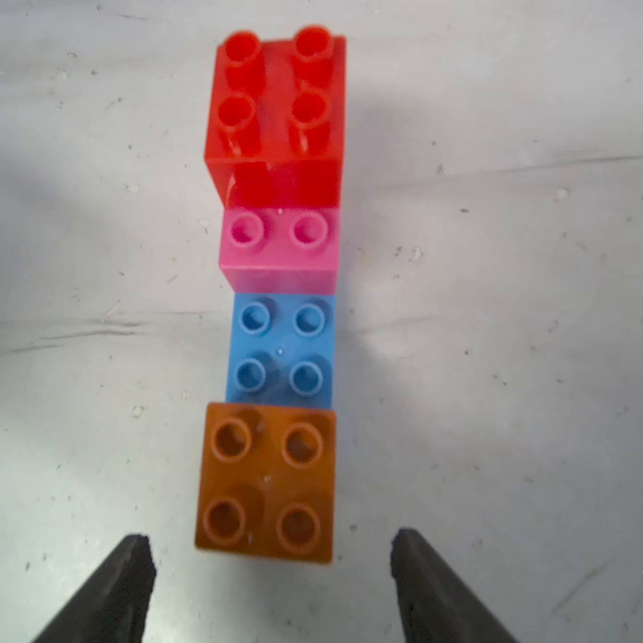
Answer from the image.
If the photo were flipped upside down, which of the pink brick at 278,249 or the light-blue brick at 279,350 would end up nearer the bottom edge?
the pink brick
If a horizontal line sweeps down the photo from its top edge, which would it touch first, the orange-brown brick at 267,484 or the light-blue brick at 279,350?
the light-blue brick
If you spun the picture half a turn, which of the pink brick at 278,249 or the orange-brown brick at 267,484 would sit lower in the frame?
the pink brick
